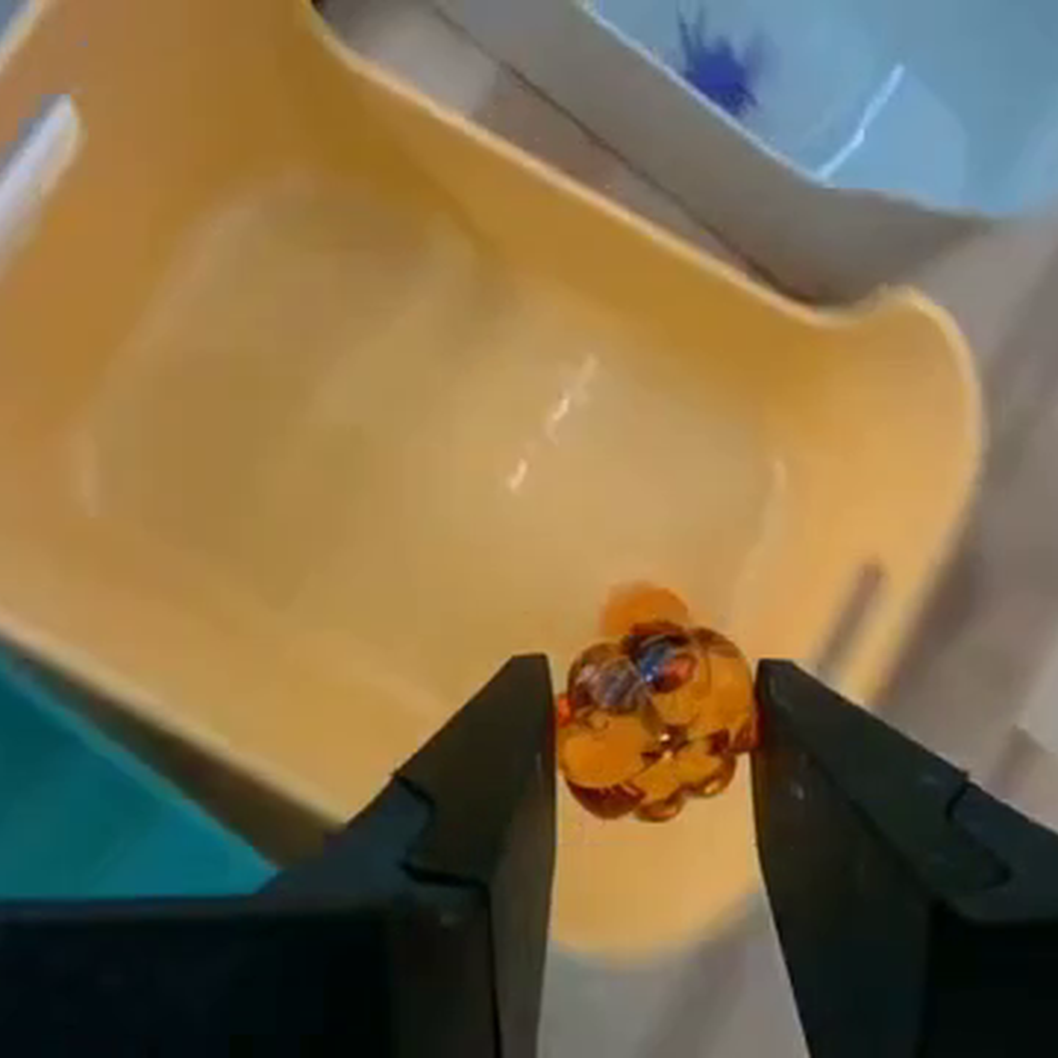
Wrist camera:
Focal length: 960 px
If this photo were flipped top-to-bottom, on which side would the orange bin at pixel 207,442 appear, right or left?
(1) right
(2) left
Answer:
(2) left
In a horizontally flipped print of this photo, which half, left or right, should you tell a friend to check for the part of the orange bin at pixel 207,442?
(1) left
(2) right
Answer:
(2) right
